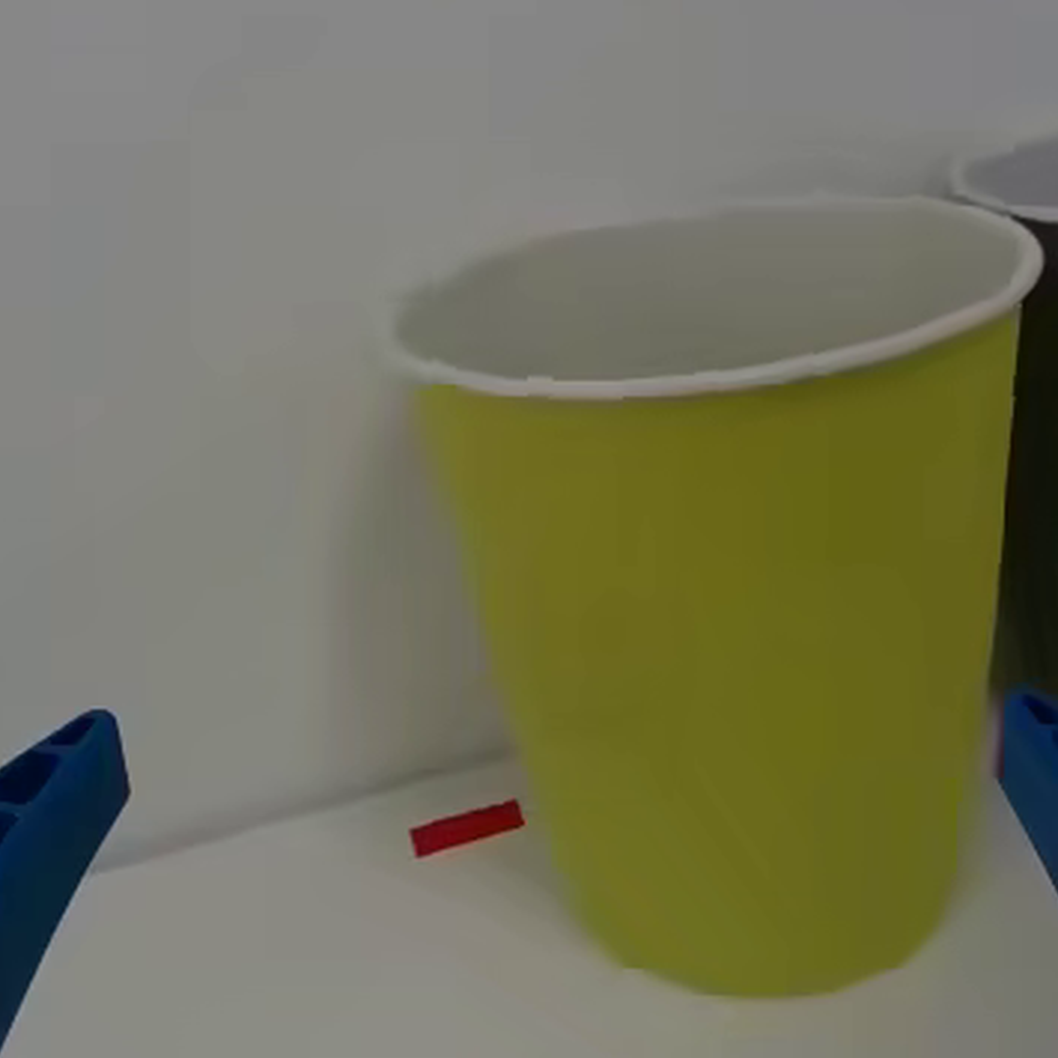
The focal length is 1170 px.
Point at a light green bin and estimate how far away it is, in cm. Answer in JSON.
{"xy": [731, 624], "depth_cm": 32.3}
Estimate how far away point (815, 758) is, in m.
0.347
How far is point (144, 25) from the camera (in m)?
0.408
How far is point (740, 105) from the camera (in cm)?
47.0
